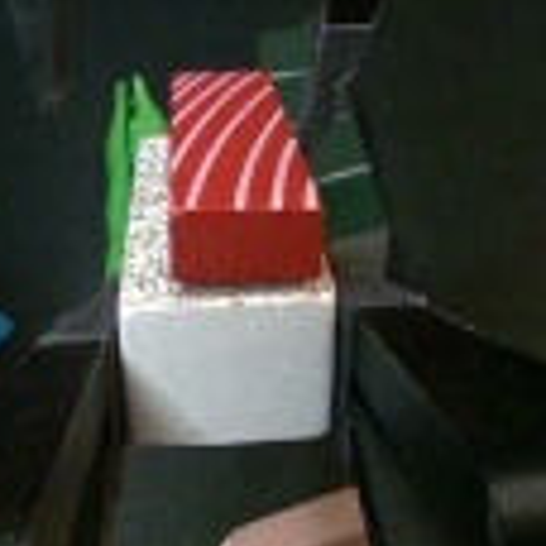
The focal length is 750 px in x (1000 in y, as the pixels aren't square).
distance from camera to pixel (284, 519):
26.7 cm
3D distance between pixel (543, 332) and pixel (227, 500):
13.6 cm
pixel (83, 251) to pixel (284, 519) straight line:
14.0 cm
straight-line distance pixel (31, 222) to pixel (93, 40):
9.3 cm
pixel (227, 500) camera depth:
29.6 cm
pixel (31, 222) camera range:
35.4 cm
